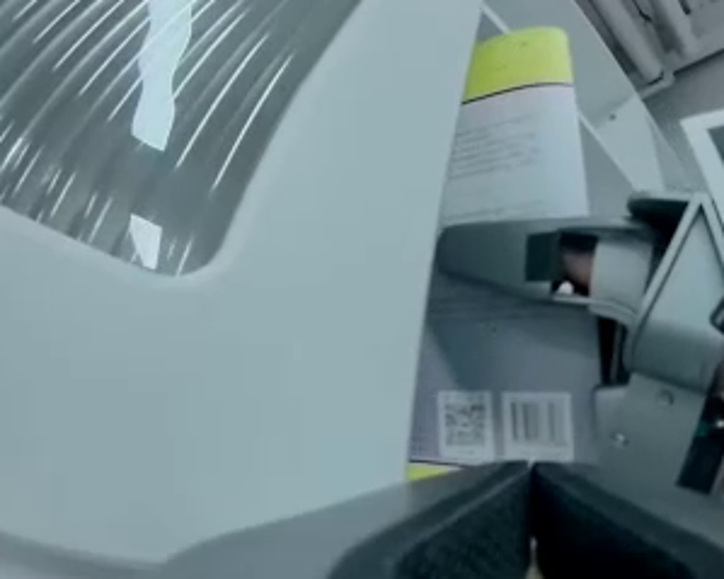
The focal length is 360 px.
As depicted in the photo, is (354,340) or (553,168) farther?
(553,168)

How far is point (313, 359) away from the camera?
9.4 centimetres

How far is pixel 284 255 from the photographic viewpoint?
0.097 m

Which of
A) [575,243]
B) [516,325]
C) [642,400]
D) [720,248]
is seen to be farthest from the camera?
[516,325]

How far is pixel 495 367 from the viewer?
6.22 inches

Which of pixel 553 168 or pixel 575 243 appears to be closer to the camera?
pixel 575 243

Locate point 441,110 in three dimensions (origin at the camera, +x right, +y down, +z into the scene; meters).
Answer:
(0.028, -0.074, 0.140)

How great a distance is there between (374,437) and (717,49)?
1.753 meters

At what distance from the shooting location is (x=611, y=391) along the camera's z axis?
0.108 m

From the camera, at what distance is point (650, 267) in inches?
3.75

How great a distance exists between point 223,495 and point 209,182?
7.3 centimetres

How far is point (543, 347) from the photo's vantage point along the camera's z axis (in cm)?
14.3

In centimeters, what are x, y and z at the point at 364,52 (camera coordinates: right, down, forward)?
(-0.5, -8.7, 12.7)

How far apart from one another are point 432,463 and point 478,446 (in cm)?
2.8

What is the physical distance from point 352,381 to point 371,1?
0.150 m

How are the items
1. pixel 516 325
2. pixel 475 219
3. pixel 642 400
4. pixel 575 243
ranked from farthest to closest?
pixel 475 219
pixel 516 325
pixel 575 243
pixel 642 400

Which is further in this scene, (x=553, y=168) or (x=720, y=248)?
(x=553, y=168)

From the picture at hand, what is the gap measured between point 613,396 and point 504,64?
0.187 meters

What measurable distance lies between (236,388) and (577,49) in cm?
66.0

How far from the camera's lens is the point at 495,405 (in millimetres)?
156

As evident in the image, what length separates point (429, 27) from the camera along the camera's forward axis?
0.492 feet

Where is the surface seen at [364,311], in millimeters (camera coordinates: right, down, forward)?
(1, 6, 103)

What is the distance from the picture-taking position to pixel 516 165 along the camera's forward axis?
165mm
